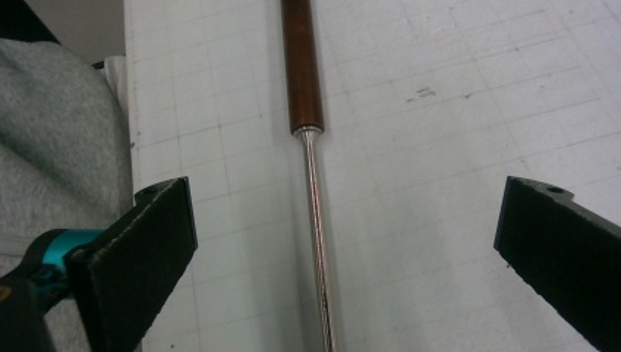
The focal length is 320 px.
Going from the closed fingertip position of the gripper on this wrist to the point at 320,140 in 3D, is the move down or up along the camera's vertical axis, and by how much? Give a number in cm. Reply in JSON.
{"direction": "up", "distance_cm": 2.5}

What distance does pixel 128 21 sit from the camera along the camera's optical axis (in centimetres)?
20.7

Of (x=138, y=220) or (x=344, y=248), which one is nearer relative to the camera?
(x=138, y=220)

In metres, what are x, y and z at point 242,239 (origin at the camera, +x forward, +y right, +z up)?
(0.151, -0.032, -0.030)

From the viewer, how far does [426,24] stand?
0.18 metres

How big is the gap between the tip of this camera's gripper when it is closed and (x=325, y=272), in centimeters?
4.6

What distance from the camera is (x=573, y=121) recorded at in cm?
15.2

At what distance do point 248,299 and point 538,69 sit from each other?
0.601ft

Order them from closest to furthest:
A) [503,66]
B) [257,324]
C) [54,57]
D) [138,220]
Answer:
[138,220] → [257,324] → [503,66] → [54,57]

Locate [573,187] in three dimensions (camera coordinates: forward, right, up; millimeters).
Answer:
(142, 119, -5)

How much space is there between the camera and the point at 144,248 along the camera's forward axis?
0.07 meters

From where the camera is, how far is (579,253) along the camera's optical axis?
6.6 cm

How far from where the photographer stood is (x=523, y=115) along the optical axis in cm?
15.6

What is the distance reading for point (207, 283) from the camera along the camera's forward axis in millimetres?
146

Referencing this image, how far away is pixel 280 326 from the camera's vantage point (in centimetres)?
13.6

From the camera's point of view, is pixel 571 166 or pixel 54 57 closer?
pixel 571 166

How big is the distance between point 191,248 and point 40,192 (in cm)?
15.5

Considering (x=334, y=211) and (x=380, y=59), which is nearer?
(x=334, y=211)

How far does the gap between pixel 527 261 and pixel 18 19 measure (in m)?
0.46

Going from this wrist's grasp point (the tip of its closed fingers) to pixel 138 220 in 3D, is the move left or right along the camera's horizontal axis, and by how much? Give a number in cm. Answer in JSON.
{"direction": "left", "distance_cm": 4.7}

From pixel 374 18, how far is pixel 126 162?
20.0cm

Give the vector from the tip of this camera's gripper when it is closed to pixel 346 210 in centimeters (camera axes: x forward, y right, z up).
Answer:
(3.7, 0.8, -1.0)

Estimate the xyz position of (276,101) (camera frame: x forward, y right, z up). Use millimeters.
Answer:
(175, -19, 40)

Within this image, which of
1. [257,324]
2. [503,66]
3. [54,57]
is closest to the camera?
[257,324]

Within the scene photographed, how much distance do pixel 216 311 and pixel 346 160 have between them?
3.63 inches

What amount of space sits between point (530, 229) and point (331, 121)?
4.16 inches

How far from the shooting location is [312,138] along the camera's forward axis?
157mm
